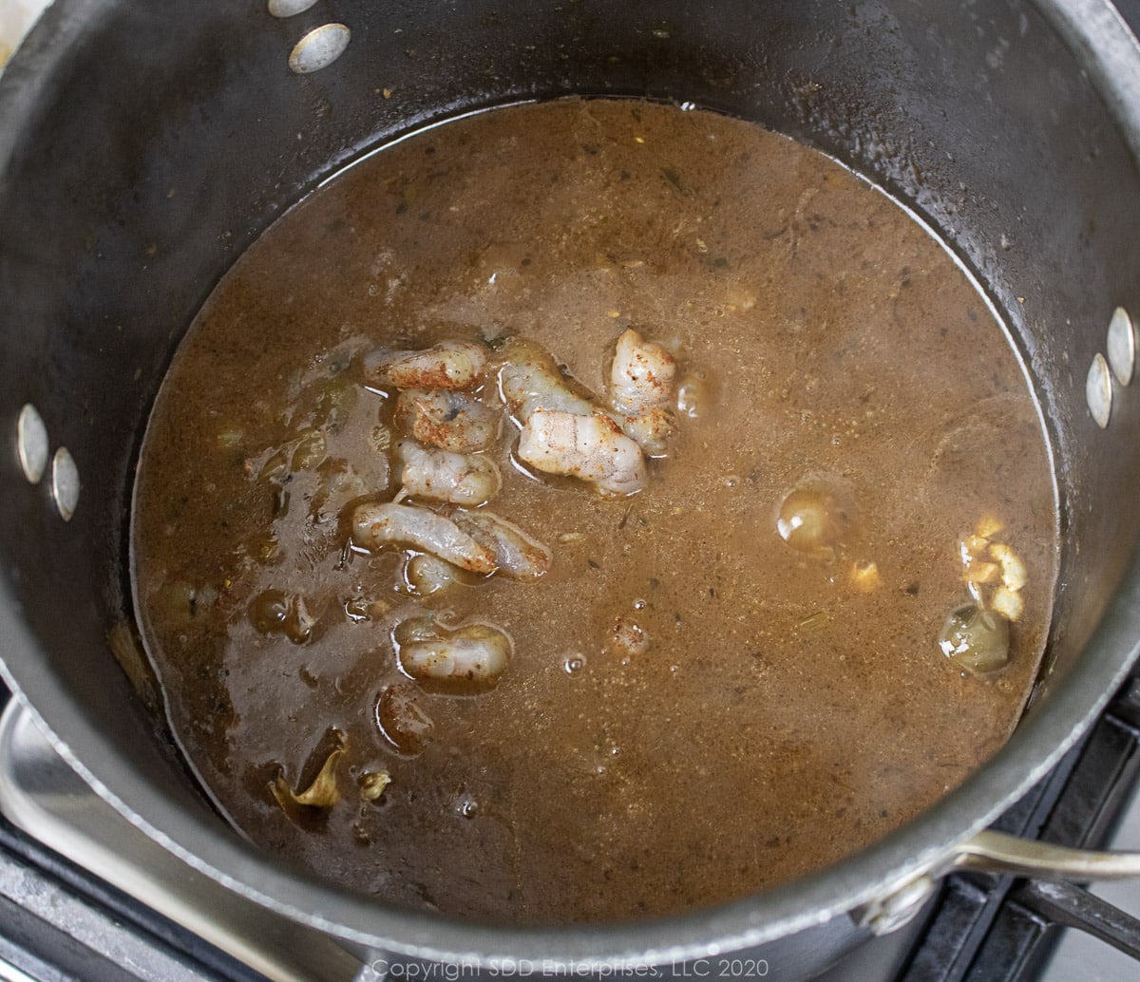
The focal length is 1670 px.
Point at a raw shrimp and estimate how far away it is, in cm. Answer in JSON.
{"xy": [418, 535], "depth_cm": 45.8}
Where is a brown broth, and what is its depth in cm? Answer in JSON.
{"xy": [680, 558], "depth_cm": 46.5}
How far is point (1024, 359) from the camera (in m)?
0.509
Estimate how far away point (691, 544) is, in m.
0.467
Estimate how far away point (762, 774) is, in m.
0.446
